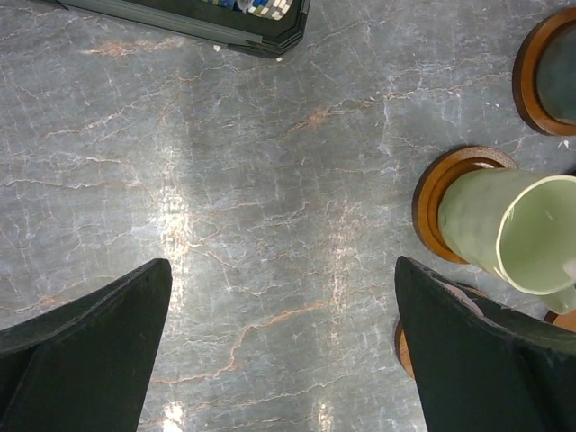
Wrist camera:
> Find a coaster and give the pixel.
(434, 202)
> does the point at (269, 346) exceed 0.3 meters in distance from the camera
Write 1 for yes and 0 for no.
1
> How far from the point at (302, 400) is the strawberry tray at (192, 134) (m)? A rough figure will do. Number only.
not in frame
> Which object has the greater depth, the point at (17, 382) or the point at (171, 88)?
point at (171, 88)
